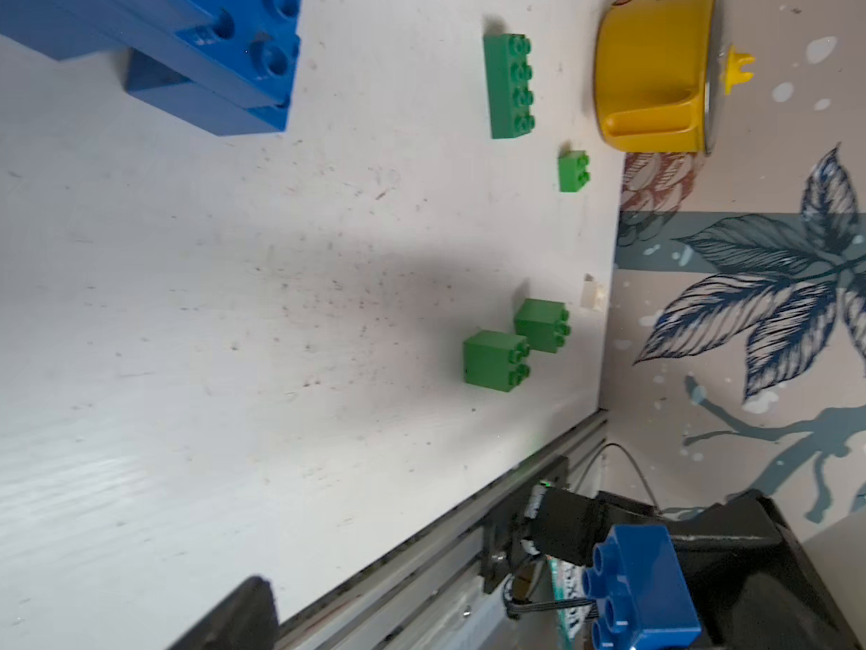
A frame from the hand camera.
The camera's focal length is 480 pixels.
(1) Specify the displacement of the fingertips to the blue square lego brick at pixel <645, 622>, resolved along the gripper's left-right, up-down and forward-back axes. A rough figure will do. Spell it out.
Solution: right: four centimetres, down: five centimetres, forward: three centimetres
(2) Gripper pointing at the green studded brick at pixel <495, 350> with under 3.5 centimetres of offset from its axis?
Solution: no
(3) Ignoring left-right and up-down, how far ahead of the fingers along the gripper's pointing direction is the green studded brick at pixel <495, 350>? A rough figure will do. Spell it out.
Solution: twenty-four centimetres
